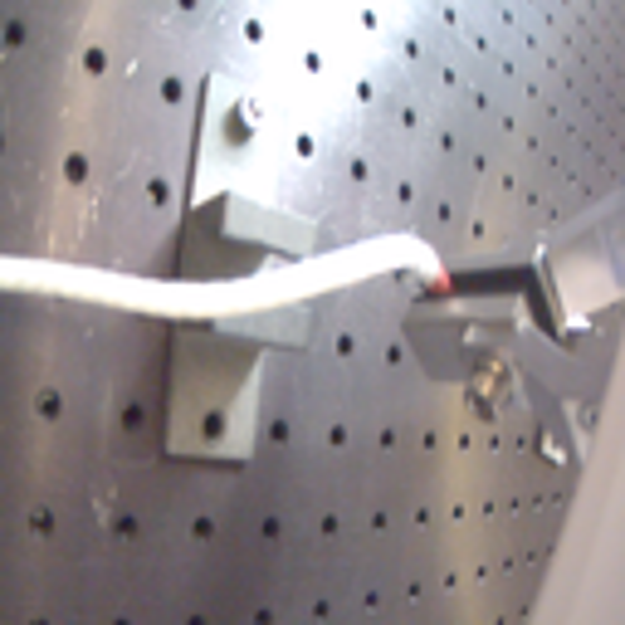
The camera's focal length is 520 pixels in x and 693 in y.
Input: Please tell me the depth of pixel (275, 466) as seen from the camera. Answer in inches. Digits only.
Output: 6.5
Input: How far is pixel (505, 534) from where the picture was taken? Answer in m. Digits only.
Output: 0.245
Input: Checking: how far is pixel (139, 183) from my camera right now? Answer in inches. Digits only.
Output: 5.4
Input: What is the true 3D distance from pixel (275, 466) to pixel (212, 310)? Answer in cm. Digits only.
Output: 6.5
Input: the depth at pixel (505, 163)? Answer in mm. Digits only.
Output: 244
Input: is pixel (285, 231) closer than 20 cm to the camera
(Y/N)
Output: Y.
